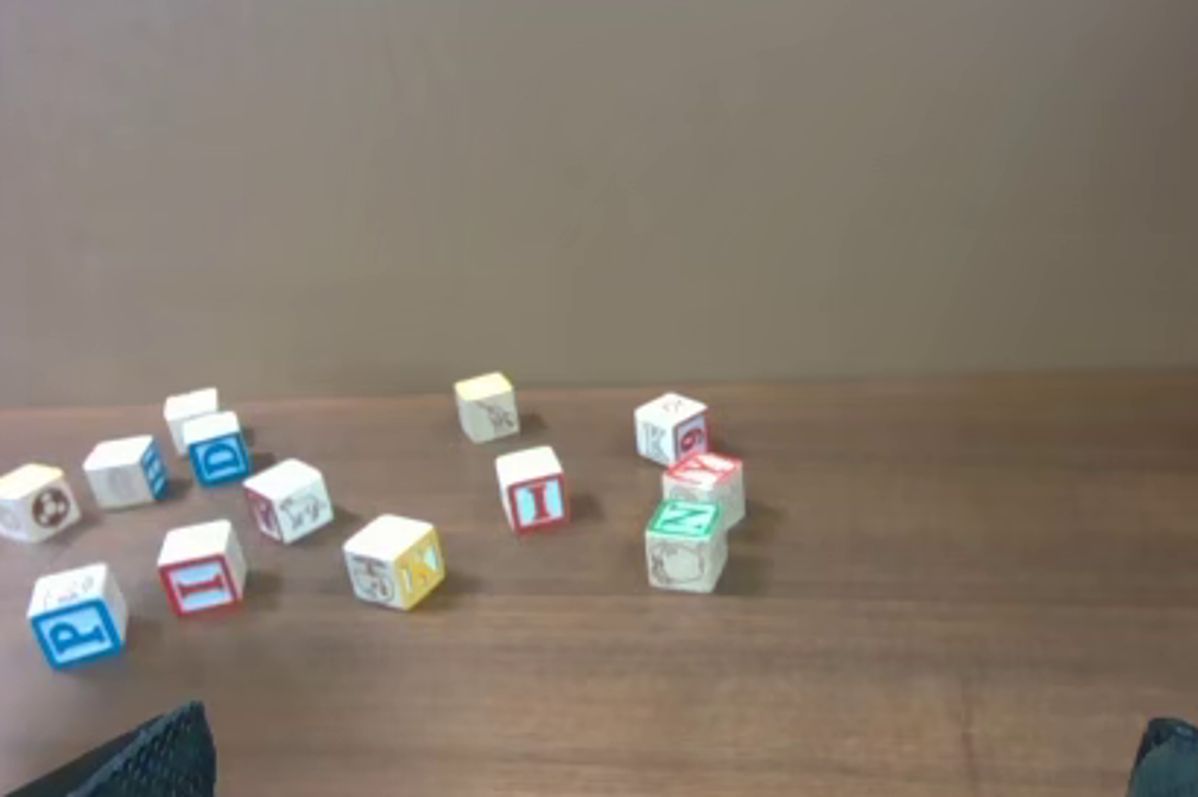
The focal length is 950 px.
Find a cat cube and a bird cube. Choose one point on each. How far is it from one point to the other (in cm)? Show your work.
Cat cube: at (287, 494), depth ≈ 48.0 cm
Bird cube: at (393, 553), depth ≈ 42.1 cm
Offset in the image plane ≈ 7.4 cm
Depth offset = 48.0 - 42.1 = 5.9 cm
Straight-line distance = sqrt(offset in the image plane^2 + depth offset^2) = sqrt(7.4^2 + 5.9^2) = 9.5 cm
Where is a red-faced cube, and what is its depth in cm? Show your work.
Position in the image: (536, 494)
Opposite edges: (523, 450), (542, 527)
Size in pixels = sqrt((542 - 523)^2 + (527 - 450)^2) = 79 px
Actual size ≈ 4.0 cm
Distance = focal length * actual size / size in pixels = 950 * 4.0 / 79 = 48.1 cm
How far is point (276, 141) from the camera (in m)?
0.586
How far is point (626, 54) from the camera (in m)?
0.547
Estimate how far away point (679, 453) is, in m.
0.525
